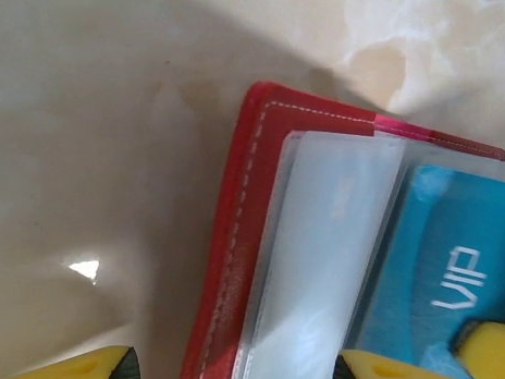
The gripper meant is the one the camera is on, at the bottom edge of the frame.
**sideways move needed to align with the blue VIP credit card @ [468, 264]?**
Right 7.2 centimetres.

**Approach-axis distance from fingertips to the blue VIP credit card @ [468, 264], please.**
~4.3 centimetres.

